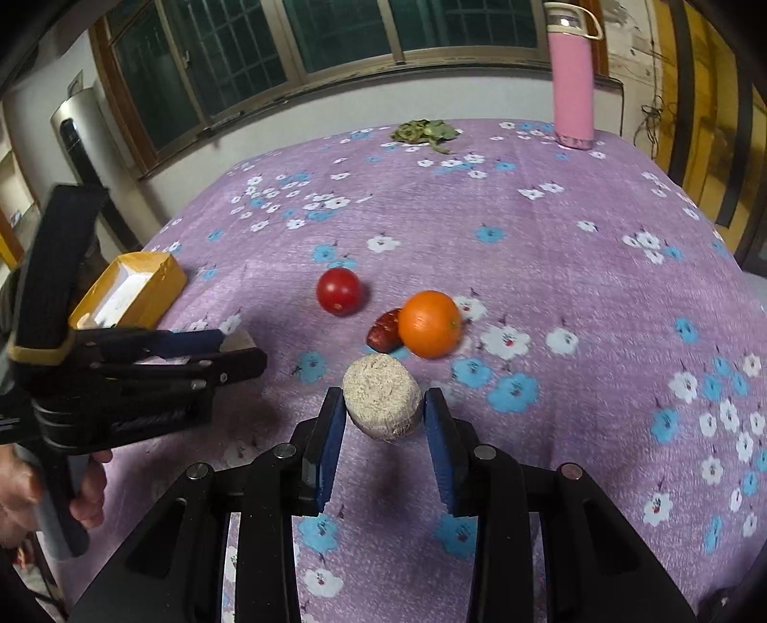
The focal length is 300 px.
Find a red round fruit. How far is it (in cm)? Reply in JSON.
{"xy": [339, 288], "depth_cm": 17.7}
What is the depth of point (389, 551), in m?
0.100
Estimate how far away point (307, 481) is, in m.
0.066
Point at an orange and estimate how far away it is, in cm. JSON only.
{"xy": [430, 318], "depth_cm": 14.1}
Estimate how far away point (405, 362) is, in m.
0.161
